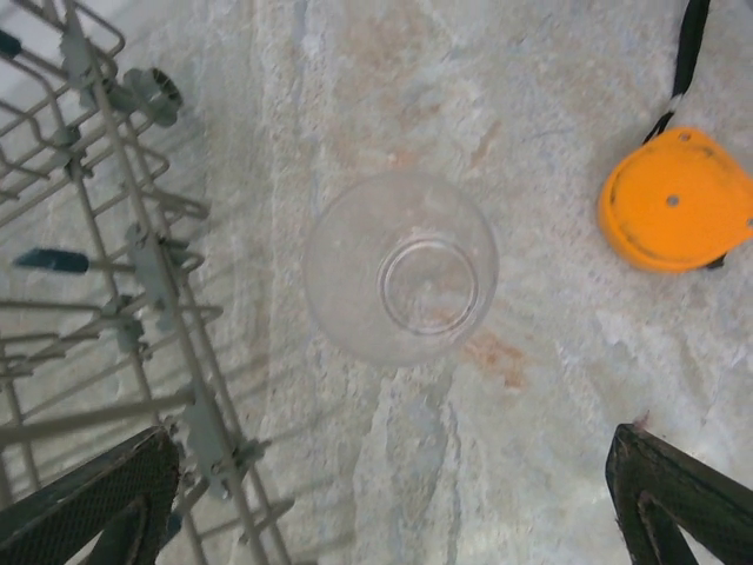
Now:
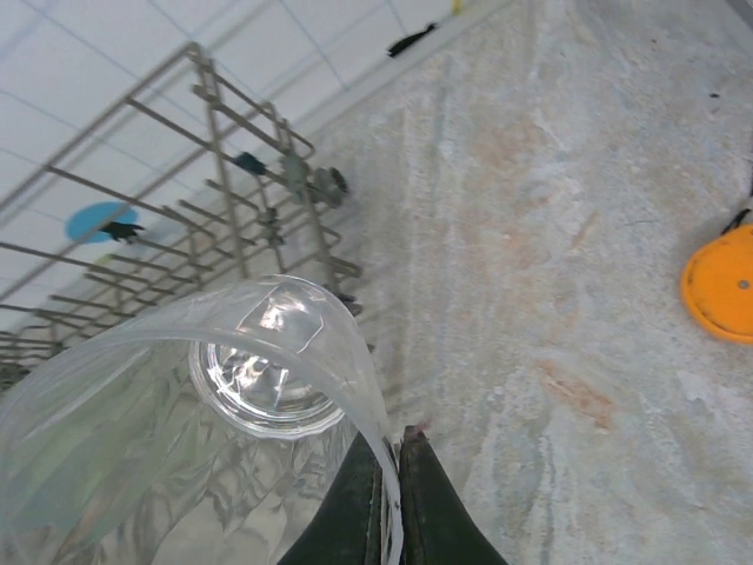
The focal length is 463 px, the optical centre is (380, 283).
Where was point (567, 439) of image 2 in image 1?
[473, 404]
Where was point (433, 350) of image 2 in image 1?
[306, 307]
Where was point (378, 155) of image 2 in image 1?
[222, 57]
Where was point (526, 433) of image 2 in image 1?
[424, 402]
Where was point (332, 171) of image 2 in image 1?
[154, 73]
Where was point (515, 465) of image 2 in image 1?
[413, 442]
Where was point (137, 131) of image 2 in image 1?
out of view
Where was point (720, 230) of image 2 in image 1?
[641, 139]
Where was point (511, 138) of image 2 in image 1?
[392, 30]
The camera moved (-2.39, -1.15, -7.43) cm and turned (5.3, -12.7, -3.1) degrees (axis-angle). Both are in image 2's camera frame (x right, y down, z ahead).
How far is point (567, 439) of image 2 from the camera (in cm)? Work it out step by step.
In image 1: (473, 404)
Lens distortion: small
With the camera's turn undone = (473, 404) rotated by (-5.3, 12.7, 3.1) degrees = (583, 470)
Parallax in y = 470 - 439 = 31 px
Pixels from centre = 470 - 283 = 187 px
Depth = (focal length * move down - pixels from centre * move ahead) / parallax = (463 * (-1.15) - 187 * (-7.43)) / 31 = (-532.45 - (-1389.41)) / 31 = 856.96 / 31 = 27.6 cm
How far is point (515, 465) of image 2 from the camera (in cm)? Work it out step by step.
In image 1: (413, 442)
Lens distortion: small
With the camera's turn undone = (413, 442) rotated by (-5.3, 12.7, 3.1) degrees = (512, 504)
Parallax in y = 504 - 465 = 39 px
Pixels from centre = 504 - 283 = 221 px
Depth = (focal length * move down - pixels from centre * move ahead) / parallax = (463 * (-1.15) - 221 * (-7.43)) / 39 = (-532.45 - (-1642.03)) / 39 = 1109.58 / 39 = 28.5 cm
